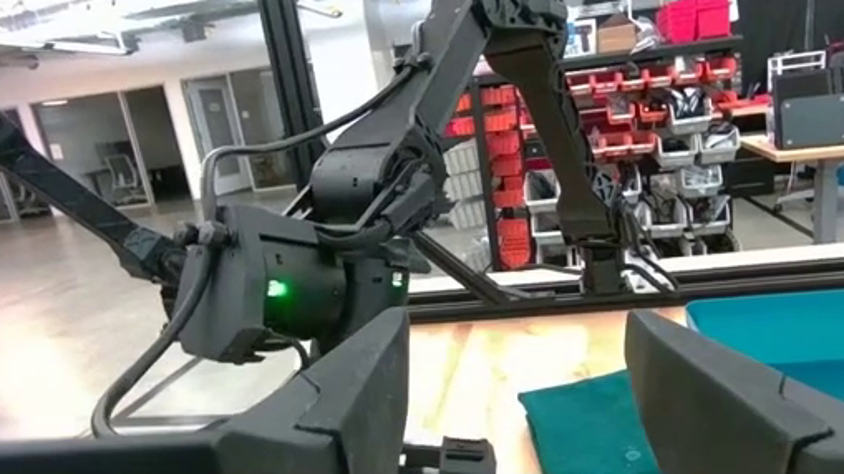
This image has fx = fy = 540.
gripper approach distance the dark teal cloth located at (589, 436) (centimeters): 24
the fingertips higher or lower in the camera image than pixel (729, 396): higher
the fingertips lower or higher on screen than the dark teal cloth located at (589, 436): higher
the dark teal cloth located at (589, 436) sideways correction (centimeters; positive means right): +8
